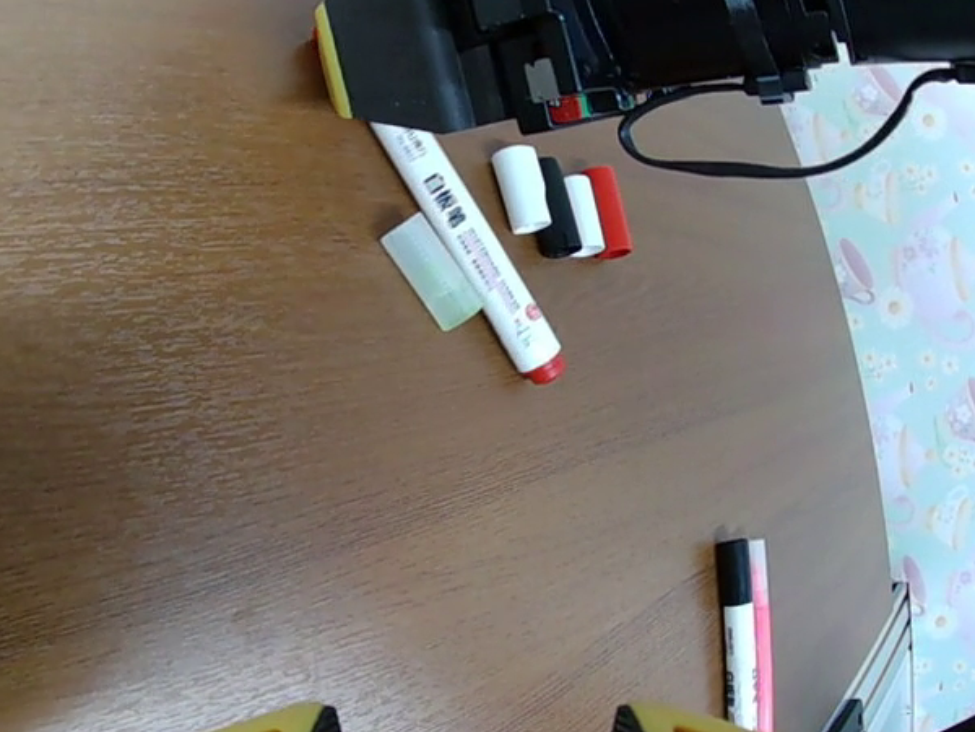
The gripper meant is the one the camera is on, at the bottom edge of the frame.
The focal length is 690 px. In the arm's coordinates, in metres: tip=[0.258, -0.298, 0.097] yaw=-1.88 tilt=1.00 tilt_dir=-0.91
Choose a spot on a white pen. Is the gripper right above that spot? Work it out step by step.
White pen: at (473, 254)
Where the gripper would land: (257, 659)
Offset right in the image ~ 0.060 m
Offset up in the image ~ 0.123 m
Image right, in the arm's axes = (cos(yaw), sin(yaw)) = (cos(-1.88), sin(-1.88)) = (-0.304, -0.953)
Image up, in the arm's axes = (-sin(yaw), cos(yaw)) = (0.953, -0.304)
Move = offset right * image right + offset up * image up = 0.060 * (-0.304, -0.953) + 0.123 * (0.953, -0.304) = (0.099, -0.095) m
Target = tip + move = (0.258, -0.298) + (0.099, -0.095) = (0.357, -0.393) m
Distance to move = sqrt(0.099**2 + (-0.095)**2) = 0.137 m
Lined up (within 0.02 m)? 0.137 >= 0.02, so no
